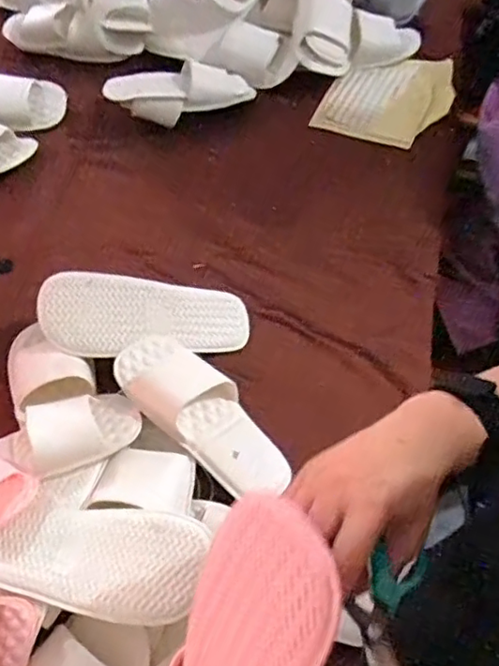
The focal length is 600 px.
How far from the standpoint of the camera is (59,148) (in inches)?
41.78

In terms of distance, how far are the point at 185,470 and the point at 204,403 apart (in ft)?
0.30

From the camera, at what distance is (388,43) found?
3.739ft

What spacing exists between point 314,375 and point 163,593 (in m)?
0.35

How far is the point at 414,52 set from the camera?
3.769 ft

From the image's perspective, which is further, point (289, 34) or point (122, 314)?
point (289, 34)

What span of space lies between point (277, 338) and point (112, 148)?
1.605ft

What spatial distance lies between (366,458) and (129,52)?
3.238 ft

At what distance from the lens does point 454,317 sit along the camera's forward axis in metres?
1.11

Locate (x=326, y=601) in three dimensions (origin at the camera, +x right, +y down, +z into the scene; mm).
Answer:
(41, 145, 309)

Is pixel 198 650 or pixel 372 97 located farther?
pixel 372 97

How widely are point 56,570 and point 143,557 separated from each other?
9.0 centimetres

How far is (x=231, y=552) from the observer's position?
0.35 metres

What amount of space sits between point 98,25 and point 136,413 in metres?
0.75

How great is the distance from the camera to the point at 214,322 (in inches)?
31.61

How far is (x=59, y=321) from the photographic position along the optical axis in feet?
2.46

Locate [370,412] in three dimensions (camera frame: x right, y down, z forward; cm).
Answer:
(14.8, 10.6, 76.0)

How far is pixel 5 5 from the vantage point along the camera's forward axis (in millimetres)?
1233

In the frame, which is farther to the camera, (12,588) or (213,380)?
(213,380)

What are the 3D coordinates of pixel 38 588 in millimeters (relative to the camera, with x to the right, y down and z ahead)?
(-210, 256, 555)

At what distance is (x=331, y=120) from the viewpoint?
3.522 ft

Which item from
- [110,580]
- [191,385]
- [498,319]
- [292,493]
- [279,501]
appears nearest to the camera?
[279,501]

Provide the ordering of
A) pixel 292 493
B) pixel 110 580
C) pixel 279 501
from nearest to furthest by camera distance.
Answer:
1. pixel 279 501
2. pixel 292 493
3. pixel 110 580
